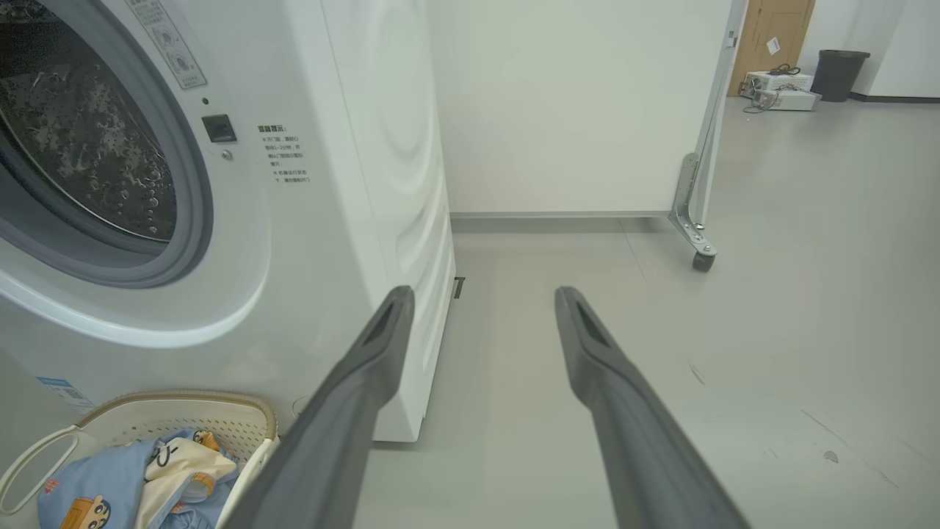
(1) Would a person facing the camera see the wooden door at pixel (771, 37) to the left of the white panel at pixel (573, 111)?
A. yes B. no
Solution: A.
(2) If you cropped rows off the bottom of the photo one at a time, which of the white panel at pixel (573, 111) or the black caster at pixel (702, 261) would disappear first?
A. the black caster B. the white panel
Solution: A.
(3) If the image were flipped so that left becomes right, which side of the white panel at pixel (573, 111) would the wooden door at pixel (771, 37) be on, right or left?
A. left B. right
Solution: A.
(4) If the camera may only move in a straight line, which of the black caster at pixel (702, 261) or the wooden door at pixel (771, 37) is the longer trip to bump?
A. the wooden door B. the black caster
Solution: A.
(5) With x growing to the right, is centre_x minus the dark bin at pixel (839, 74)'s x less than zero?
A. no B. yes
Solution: B.
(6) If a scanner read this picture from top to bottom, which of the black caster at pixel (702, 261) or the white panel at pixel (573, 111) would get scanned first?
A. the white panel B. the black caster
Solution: A.
